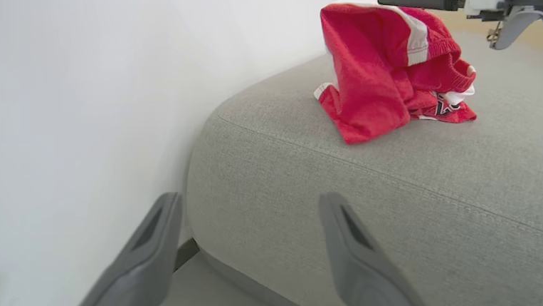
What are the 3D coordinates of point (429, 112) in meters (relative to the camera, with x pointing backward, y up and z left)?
(-0.413, 0.047, -0.183)

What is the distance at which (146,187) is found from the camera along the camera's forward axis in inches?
20.08

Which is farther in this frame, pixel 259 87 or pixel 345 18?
pixel 259 87

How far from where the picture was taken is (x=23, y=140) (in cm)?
33.4

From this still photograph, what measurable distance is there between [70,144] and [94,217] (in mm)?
113

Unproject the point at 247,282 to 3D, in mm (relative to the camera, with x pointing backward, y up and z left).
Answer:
(-544, -202, 38)

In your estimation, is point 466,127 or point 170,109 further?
point 170,109

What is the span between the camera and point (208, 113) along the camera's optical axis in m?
0.569

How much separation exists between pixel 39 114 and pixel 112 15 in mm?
129

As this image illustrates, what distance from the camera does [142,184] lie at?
49.9cm

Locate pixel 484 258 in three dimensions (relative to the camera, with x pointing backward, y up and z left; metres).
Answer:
(-0.327, -0.098, -0.197)

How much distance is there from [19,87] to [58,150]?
0.081 metres

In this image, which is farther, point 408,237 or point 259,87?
point 259,87

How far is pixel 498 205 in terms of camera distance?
0.330 metres

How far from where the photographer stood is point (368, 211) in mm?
375

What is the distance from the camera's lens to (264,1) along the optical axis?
587 mm

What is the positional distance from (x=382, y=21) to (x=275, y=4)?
0.301 m

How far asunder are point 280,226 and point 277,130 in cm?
11.9

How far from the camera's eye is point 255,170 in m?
0.436

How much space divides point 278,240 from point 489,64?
0.509 metres

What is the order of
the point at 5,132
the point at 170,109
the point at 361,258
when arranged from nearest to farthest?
the point at 361,258, the point at 5,132, the point at 170,109

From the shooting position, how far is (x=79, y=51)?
354 millimetres

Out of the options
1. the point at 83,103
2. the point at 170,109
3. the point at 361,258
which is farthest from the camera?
the point at 170,109
